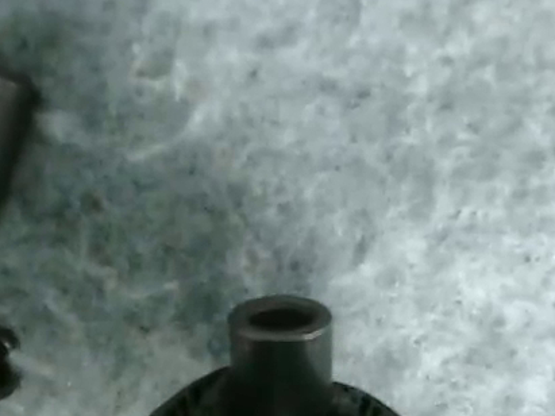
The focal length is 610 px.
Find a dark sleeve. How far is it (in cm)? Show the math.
Pixel: (280, 353)
Edges: (225, 411), (332, 390)
Size in pixels = √((332 − 225)² + (411 − 390)²) = 109 px
Real size ≈ 2.0 cm
Depth = focal length × real size / size in pixels = 610 × 2.0 / 109 = 11.2 cm
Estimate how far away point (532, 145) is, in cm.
13.1
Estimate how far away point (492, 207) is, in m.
0.134
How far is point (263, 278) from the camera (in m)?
0.142
